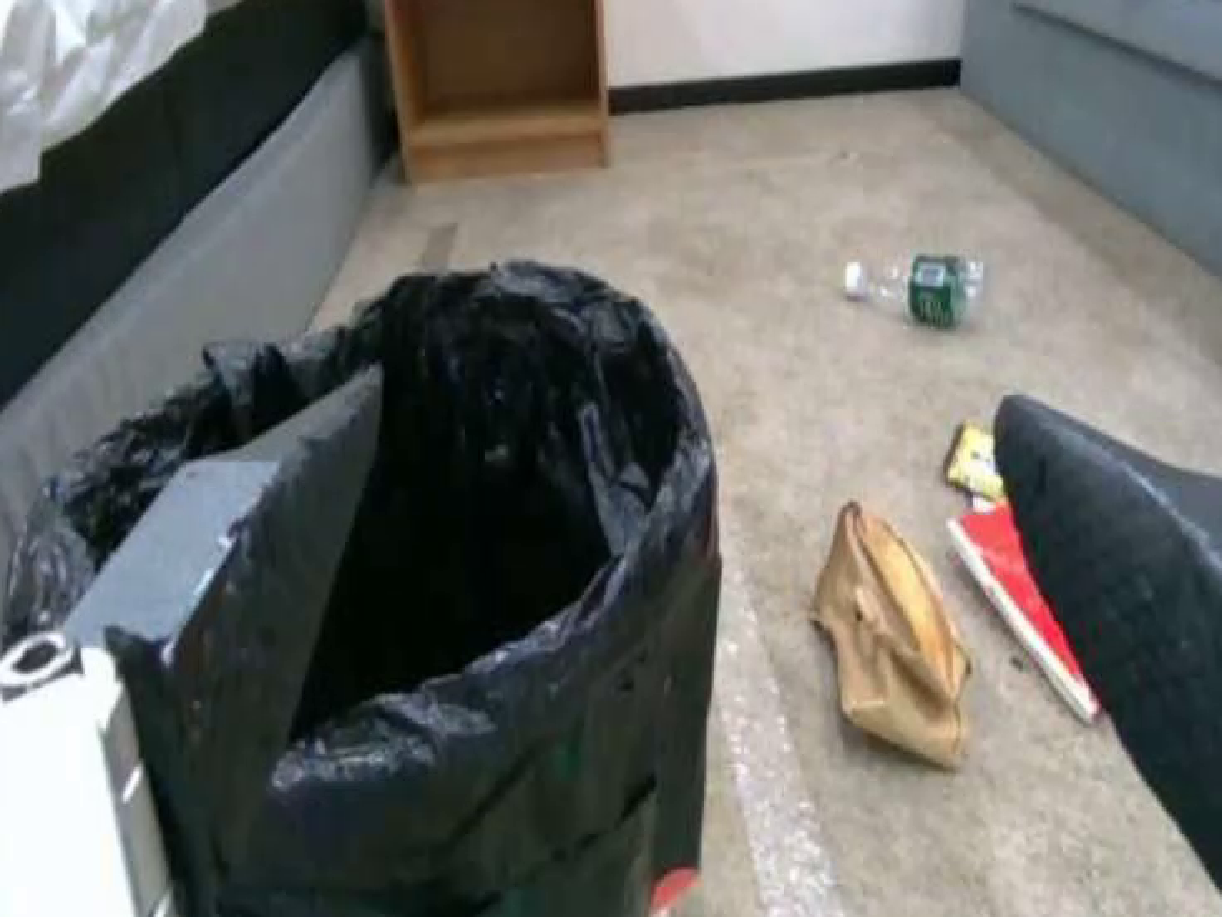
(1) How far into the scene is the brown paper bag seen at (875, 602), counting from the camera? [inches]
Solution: The depth is 24.1 inches.
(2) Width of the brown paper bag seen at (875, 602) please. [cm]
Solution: About 8.4 centimetres.
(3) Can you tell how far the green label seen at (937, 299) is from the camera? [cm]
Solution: 102.5 centimetres or so.
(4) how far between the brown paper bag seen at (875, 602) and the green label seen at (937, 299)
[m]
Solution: Just about 0.510 metres.
